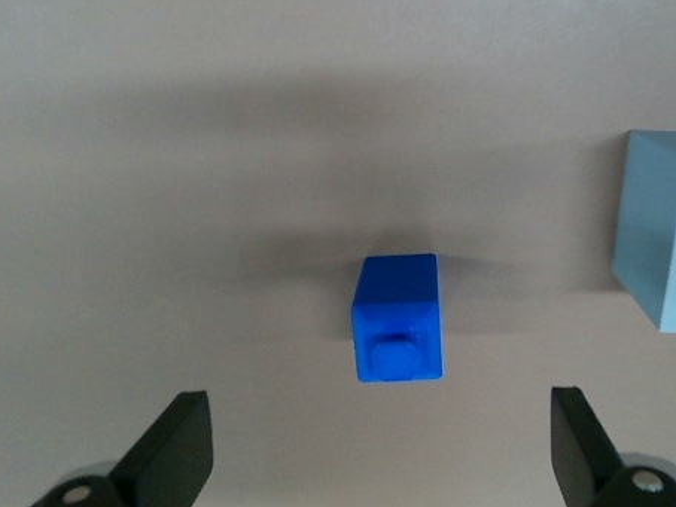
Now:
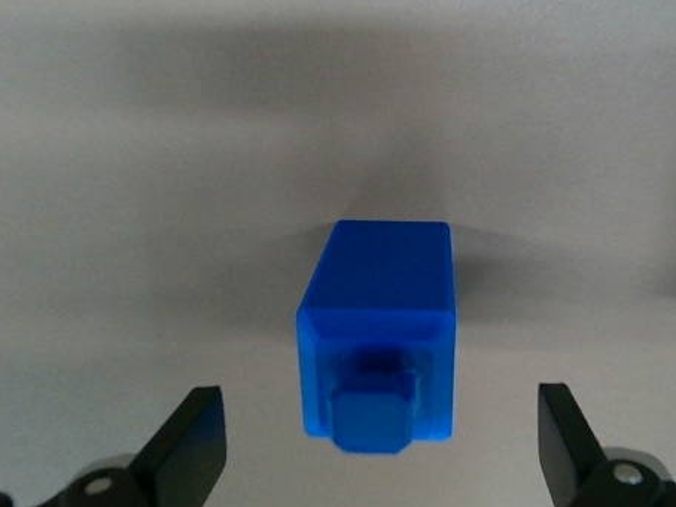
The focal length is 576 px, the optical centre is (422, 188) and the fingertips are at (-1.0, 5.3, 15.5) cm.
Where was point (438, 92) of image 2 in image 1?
[422, 175]
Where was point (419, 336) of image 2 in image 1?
[419, 315]
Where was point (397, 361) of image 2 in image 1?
[408, 331]
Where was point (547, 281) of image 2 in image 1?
[498, 285]
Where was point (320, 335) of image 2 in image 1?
[365, 319]
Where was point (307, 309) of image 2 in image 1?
[357, 305]
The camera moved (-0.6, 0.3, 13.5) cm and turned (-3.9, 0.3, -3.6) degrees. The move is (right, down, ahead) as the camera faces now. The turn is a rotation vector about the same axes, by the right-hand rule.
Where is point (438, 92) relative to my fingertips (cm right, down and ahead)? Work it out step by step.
Same point in image 1: (422, 175)
Lens distortion: small
Corrected for the turn = (422, 175) rotated by (3.9, -0.3, 3.6) degrees = (421, 136)
Disparity in y = 136 - 92 = 44 px
Pixels from centre = 136 - 188 = -52 px
Depth = (focal length * move down - pixels from centre * move ahead) / disparity = (576 * 0.3 - (-52) * 13.5) / 44 = (172.8 - (-702)) / 44 = 874.8 / 44 = 19.9 cm
Right of the camera = (x - centre x) * depth / focal length = (438 - 422) * 19.9 / 576 = 0.6 cm
Down from the camera = (y - centre y) * depth / focal length = (92 - 188) * 19.9 / 576 = -3.3 cm
From the fingertips = (right, down, depth) - fingertips = (0.6, -3.3, 19.9) - (-1.0, 5.3, 15.5) = (1.6, -8.6, 4.4) cm
Is that point where the fingertips would close? no
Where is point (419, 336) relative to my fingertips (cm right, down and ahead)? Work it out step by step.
Same point in image 1: (419, 315)
Lens distortion: small
Corrected for the turn = (419, 315) rotated by (3.9, -0.3, 3.6) degrees = (409, 274)
Disparity in y = 274 - 336 = -62 px
Pixels from centre = 274 - 188 = 86 px
Depth = (focal length * move down - pixels from centre * move ahead) / disparity = (576 * 0.3 - 86 * 13.5) / (-62) = (172.8 - 1161) / (-62) = -988.2 / (-62) = 15.9 cm
Right of the camera = (x - centre x) * depth / focal length = (419 - 422) * 15.9 / 576 = -0.1 cm
Down from the camera = (y - centre y) * depth / focal length = (336 - 188) * 15.9 / 576 = 4.1 cm
From the fingertips = (right, down, depth) - fingertips = (-0.1, 4.1, 15.9) - (-1.0, 5.3, 15.5) = (0.9, -1.2, 0.4) cm
Is that point where the fingertips would close? maybe
